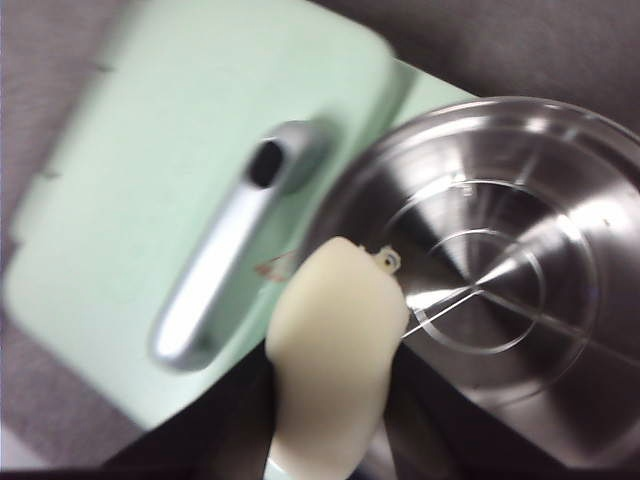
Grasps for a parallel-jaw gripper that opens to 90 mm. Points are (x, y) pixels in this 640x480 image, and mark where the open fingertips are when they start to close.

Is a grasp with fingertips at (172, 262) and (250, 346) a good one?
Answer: Yes

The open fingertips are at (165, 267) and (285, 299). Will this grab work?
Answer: Yes

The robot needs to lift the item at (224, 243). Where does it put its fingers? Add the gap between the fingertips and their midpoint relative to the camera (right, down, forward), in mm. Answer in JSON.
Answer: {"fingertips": [[199, 211], [292, 282]], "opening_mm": 65, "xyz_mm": [-44, 4, 235]}

